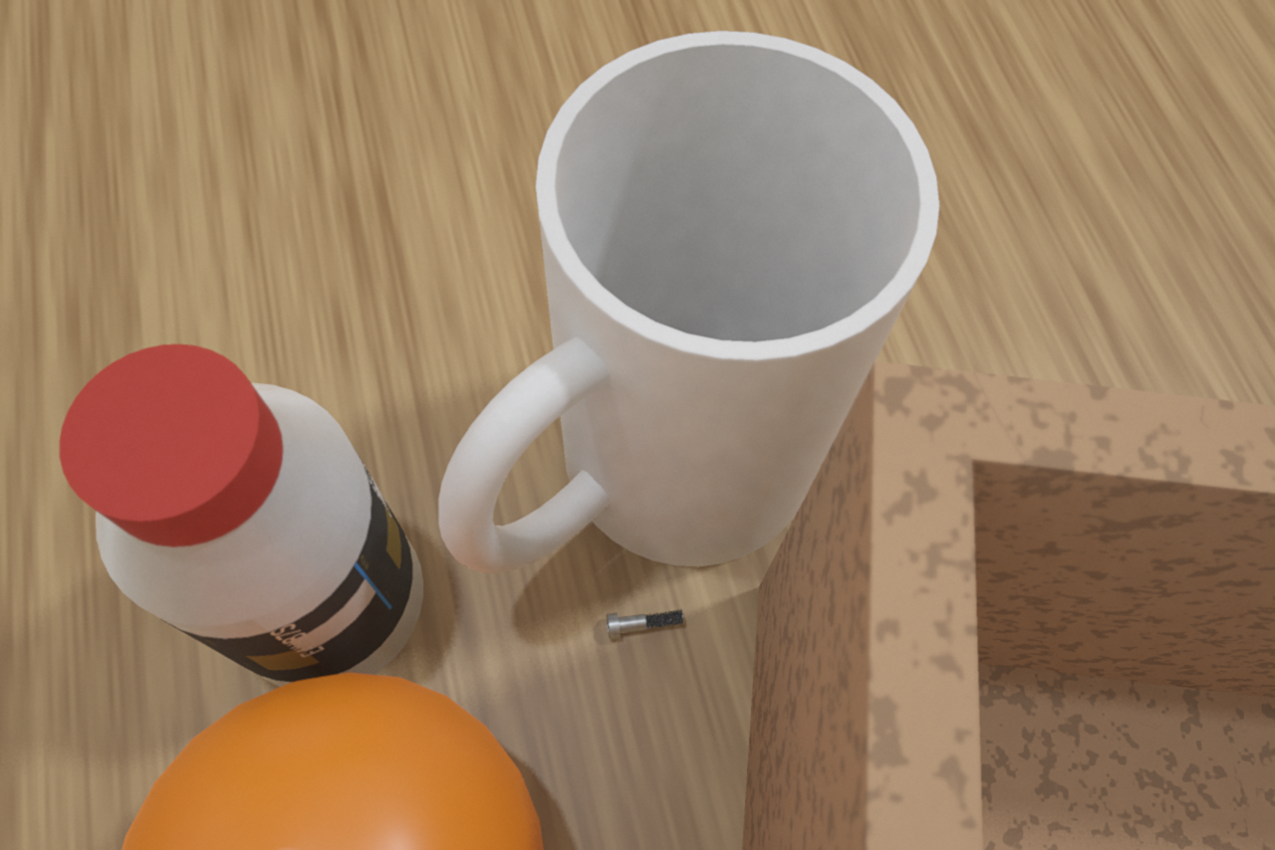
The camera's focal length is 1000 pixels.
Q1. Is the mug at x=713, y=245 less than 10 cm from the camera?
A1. No

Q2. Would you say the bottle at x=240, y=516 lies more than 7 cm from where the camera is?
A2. Yes

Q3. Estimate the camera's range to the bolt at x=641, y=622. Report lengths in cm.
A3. About 24.1 cm

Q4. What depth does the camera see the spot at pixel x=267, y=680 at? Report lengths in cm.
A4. About 23.7 cm

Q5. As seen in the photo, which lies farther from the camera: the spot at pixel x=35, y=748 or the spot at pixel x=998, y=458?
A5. The spot at pixel x=35, y=748

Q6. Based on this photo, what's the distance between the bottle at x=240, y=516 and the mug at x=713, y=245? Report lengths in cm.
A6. About 12.3 cm

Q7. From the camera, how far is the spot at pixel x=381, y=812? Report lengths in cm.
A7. About 16.3 cm

